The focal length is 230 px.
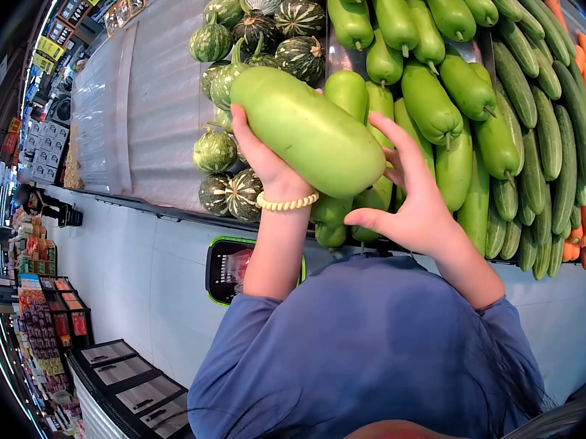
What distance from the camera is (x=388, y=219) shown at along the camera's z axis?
0.18 m

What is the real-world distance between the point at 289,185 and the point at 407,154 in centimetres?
12.4

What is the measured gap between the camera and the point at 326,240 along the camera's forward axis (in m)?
0.41

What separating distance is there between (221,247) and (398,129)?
117.8 centimetres

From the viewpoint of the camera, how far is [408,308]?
0.20 m

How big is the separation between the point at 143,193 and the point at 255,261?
674mm

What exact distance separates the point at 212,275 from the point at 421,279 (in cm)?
115.0

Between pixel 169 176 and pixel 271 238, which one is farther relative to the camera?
pixel 169 176

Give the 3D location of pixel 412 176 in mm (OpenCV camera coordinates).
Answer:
(99, -35, 166)

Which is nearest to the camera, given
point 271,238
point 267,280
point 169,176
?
point 271,238

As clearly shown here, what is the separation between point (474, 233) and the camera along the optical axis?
1.001 feet

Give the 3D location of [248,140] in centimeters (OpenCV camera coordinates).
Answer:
(-4.6, -8.1, 21.8)

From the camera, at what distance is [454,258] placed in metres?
0.18

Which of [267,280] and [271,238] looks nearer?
[271,238]

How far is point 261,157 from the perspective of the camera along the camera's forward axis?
0.22 metres

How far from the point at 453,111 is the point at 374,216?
0.706ft

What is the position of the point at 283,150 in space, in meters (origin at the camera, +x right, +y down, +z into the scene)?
(-0.009, -0.063, 0.201)

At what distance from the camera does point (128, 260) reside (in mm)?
2031

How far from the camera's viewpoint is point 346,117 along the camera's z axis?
0.18 m

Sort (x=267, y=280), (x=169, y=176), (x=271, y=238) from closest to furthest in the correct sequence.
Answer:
(x=271, y=238), (x=267, y=280), (x=169, y=176)

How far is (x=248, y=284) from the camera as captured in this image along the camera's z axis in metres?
0.34

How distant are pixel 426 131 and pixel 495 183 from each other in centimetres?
19.9
